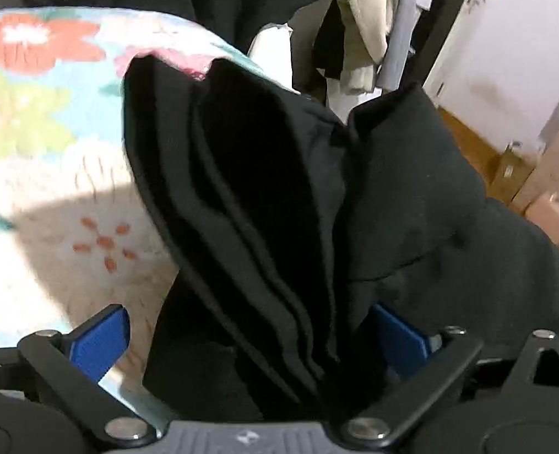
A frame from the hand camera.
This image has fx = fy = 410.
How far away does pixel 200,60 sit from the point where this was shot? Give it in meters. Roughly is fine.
0.42 meters

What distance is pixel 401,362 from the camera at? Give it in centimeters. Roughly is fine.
12 centimeters

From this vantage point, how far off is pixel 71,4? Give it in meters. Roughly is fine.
0.58 meters

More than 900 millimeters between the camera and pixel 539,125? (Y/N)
Y

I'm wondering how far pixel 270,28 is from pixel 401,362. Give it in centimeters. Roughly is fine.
80 centimeters

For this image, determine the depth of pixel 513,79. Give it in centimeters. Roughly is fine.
226 centimeters

